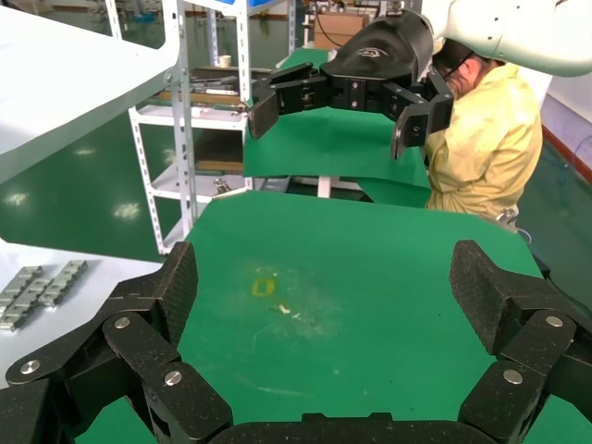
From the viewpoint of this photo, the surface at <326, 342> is 527mm away.
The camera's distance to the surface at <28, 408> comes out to 81mm.
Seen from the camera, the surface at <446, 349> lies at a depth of 534mm.
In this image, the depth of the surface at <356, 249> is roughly 684mm.
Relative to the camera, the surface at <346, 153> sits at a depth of 1472mm.
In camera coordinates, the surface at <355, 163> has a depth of 1483mm.
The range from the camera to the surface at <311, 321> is 554mm.
